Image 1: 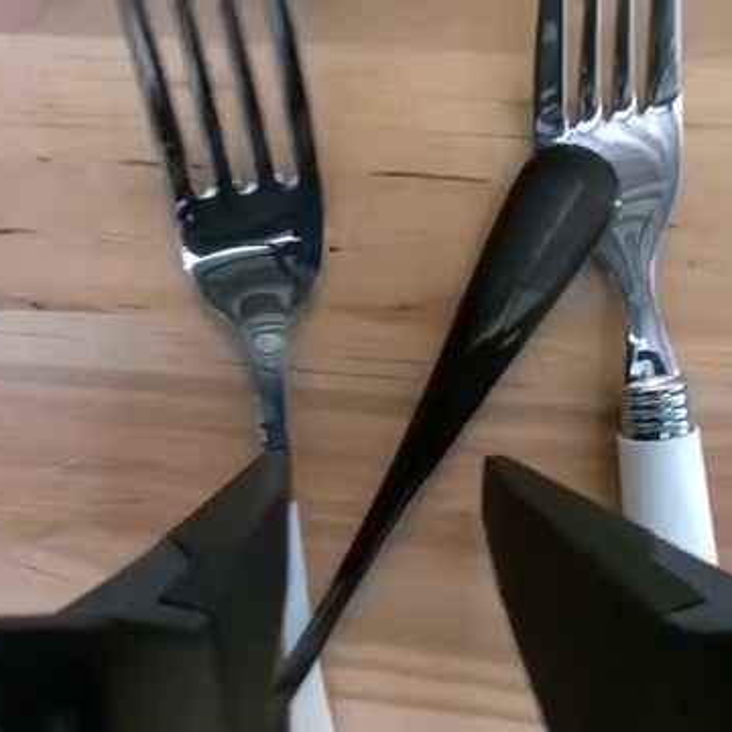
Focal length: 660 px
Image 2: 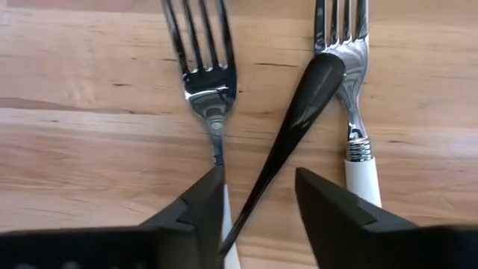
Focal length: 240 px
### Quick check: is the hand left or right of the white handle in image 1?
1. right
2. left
2

